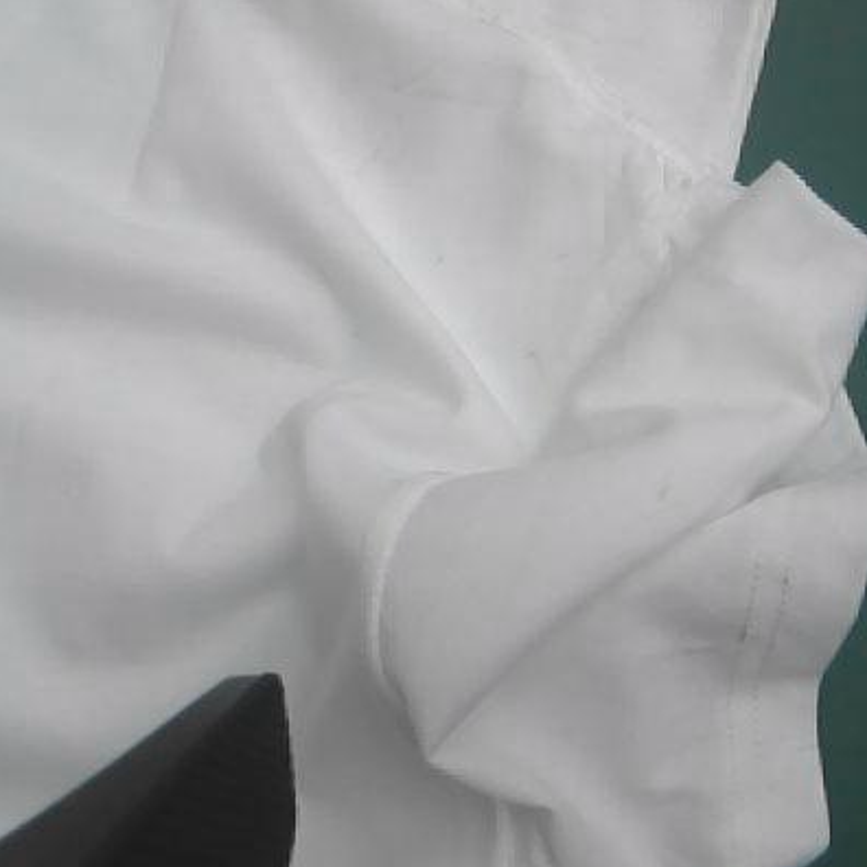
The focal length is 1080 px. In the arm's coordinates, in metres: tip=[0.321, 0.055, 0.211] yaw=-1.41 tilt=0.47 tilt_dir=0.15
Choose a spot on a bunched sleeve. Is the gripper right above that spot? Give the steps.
Bunched sleeve: at (653, 627)
Spot straight below the gripper: (586, 673)
Offset right in the picture ≈ 0.014 m
Offset up in the picture ≈ 0.010 m
Picture right, in the arm's axes = (cos(yaw), sin(yaw)) = (cos(-1.41), sin(-1.41)) = (0.160, -0.987)
Picture up, in the arm's axes = (-sin(yaw), cos(yaw)) = (0.987, 0.160)
Move = offset right · picture right + offset up · picture up = 0.014 · (0.160, -0.987) + 0.010 · (0.987, 0.160) = (0.012, -0.012) m
Goal = tip + move = (0.321, 0.055) + (0.012, -0.012) = (0.333, 0.043) m
Length of the move = √(0.012² + (-0.012)²) = 0.017 m
Lined up (within 0.02 m)? 0.017 < 0.02, so yes
